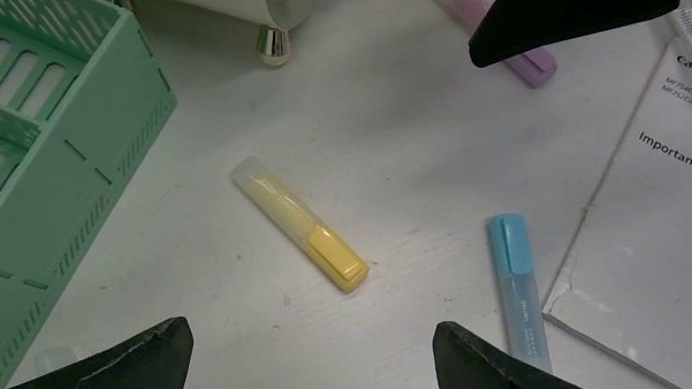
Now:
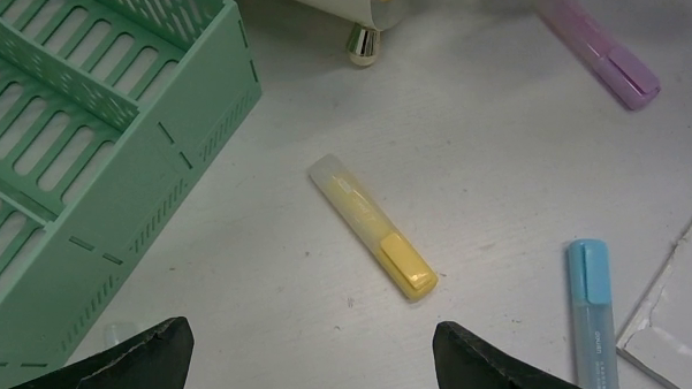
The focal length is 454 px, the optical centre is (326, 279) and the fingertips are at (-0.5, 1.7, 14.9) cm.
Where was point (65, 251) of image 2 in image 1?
out of view
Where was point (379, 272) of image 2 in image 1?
[312, 268]
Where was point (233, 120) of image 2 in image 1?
[149, 131]
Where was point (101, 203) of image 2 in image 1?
[13, 228]
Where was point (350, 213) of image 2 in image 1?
[277, 213]
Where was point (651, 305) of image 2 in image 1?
[569, 270]
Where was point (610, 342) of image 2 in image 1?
[536, 309]
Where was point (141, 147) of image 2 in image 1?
[49, 166]
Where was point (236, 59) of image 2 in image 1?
[142, 68]
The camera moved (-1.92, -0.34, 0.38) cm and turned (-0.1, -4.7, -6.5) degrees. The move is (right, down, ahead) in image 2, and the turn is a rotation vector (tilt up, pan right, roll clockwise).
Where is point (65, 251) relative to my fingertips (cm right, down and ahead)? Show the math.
Match in image 1: out of view, so can't triangulate
Depth by eye ≈ 24.5 cm
Right of the camera ≈ -14.3 cm
Down from the camera ≈ -1.5 cm
From the fingertips = (right, down, depth) − fingertips = (-14.3, -1.5, 24.5) − (-0.5, 1.7, 14.9) = (-13.8, -3.2, 9.6) cm
Between the fingers? no
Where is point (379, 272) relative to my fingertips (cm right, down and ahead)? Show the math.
Match in image 1: (312, 268)
Lens distortion: small
With the camera's turn undone = (312, 268) rotated by (0.1, 4.7, 6.5) degrees = (351, 268)
Parallax in x = 351 − 379 = -28 px
Pixels from centre = 351 − 326 = 25 px
Depth = (focal length × move right − pixels from centre × move ahead) / parallax = (454 × (-1.92) − 25 × 0.38) / (-28) = (-871.68 − 9.5) / (-28) = -881.18 / (-28) = 31.5 cm
Right of the camera = (x − centre x) × depth / focal length = (379 − 326) × 31.5 / 454 = 3.7 cm
Down from the camera = (y − centre y) × depth / focal length = (272 − 279) × 31.5 / 454 = -0.5 cm
From the fingertips = (right, down, depth) − fingertips = (3.7, -0.5, 31.5) − (-0.5, 1.7, 14.9) = (4.2, -2.2, 16.6) cm
Between the fingers? no
